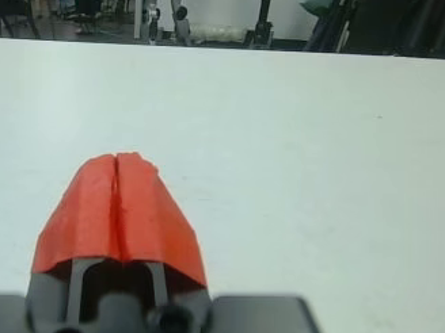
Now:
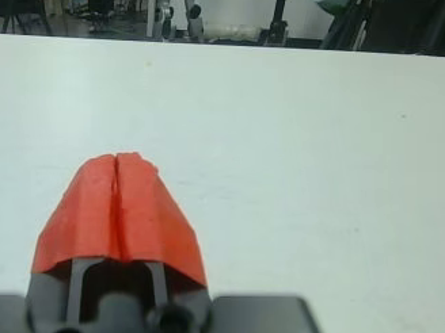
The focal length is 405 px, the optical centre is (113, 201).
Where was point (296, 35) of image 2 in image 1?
[281, 36]
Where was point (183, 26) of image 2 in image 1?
[170, 27]
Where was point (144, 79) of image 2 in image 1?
[128, 82]
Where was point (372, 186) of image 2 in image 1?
[349, 186]
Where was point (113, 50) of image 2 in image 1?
[98, 53]
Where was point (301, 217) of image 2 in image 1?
[280, 218]
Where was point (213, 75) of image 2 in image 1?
[196, 77]
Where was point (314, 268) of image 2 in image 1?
[290, 268]
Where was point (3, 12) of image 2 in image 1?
out of view
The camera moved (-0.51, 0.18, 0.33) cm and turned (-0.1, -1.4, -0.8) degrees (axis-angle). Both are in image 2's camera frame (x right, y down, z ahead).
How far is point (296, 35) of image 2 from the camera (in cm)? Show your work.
Same point in image 1: (281, 36)
Lens distortion: small
With the camera's turn undone = (281, 36) rotated by (0.1, 1.4, 0.8) degrees = (295, 36)
Parallax in x = 295 - 296 = -1 px, too small to triangulate
Depth by eye ≈ 265.7 cm
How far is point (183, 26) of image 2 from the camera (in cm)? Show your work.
Same point in image 1: (170, 27)
Lens distortion: small
With the camera's turn undone = (170, 27) rotated by (0.1, 1.4, 0.8) degrees = (183, 26)
Parallax in x = 183 - 183 = 0 px, too small to triangulate
Depth by eye ≈ 265.6 cm
